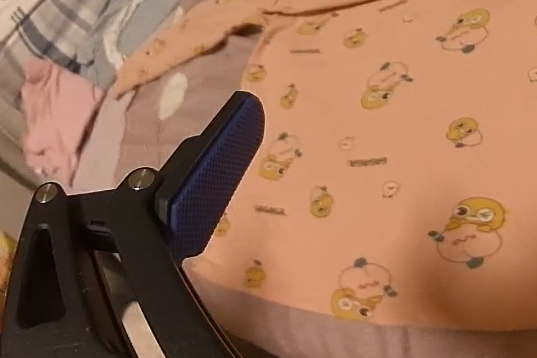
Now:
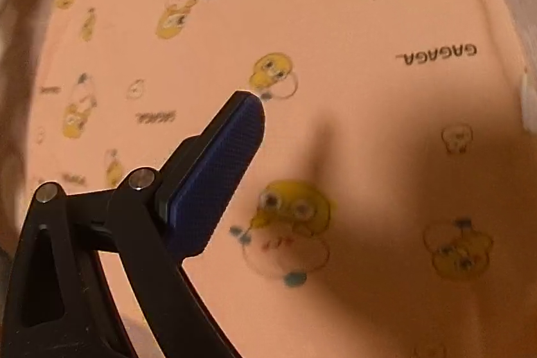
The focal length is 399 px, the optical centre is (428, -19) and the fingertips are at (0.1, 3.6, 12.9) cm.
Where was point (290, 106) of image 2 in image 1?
[477, 150]
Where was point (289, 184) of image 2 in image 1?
[476, 200]
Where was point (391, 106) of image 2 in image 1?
out of view
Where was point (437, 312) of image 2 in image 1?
out of view
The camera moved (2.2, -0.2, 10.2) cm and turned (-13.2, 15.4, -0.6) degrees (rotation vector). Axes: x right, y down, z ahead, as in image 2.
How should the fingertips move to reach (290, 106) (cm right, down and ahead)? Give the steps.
Same point in image 1: (477, 150)
Lens distortion: too large to triangulate
Estimated depth: about 15.8 cm
Right of the camera: about -6.0 cm
Down from the camera: about 5.3 cm
Offset = (right, down, depth) - fingertips = (-6.0, 5.3, 15.8) - (0.1, 3.6, 12.9) = (-6.1, 1.7, 2.9) cm
Is that point where the fingertips would close? no
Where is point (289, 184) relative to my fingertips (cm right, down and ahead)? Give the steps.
Same point in image 1: (476, 200)
Lens distortion: significant, but it mostly cancels in the depth
Corrected for the turn = (476, 200) rotated by (13.2, -15.4, 0.6) degrees = (366, 92)
Disparity in y = 92 - 184 = -92 px
Pixels from centre = 92 - (-19) = 111 px
Depth = (focal length * move down - pixels from centre * move ahead) / disparity = (399 * (-0.2) - 111 * 10.2) / (-92) = (-79.8 - 1132.2) / (-92) = -1212 / (-92) = 13.2 cm
Right of the camera: about -5.3 cm
Down from the camera: about 7.8 cm
Offset = (right, down, depth) - fingertips = (-5.3, 7.8, 13.2) - (0.1, 3.6, 12.9) = (-5.4, 4.2, 0.3) cm
Is that point where the fingertips would close? no
